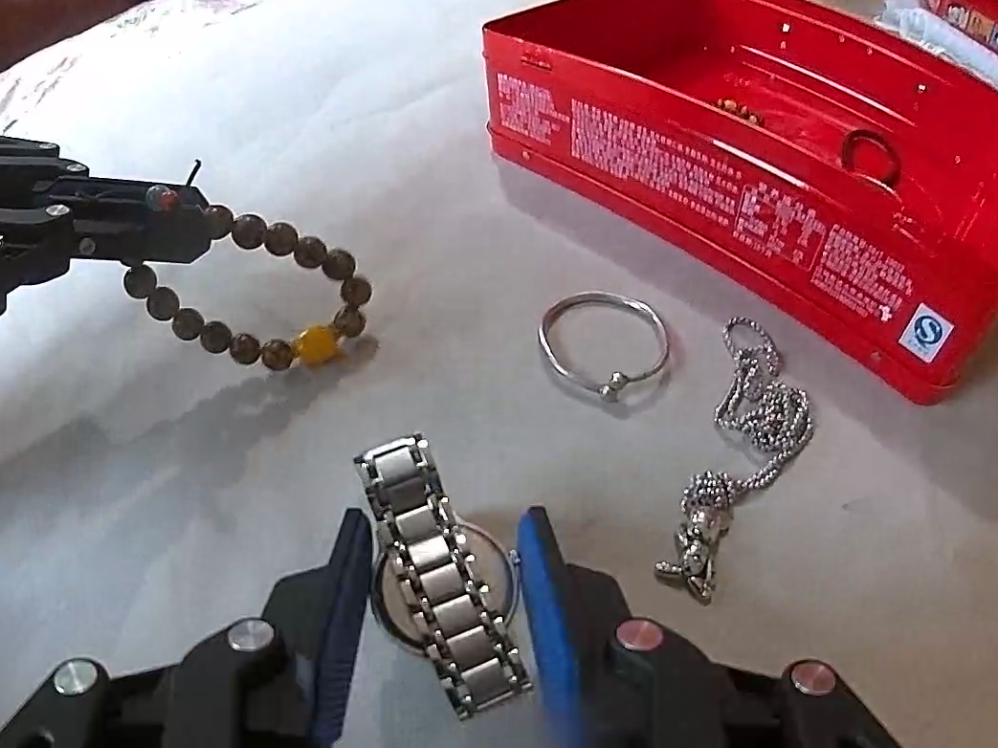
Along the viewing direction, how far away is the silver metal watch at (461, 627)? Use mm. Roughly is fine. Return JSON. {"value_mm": 101}
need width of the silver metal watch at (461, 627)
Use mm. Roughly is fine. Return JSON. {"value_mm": 15}
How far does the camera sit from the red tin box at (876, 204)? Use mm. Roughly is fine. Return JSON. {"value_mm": 143}
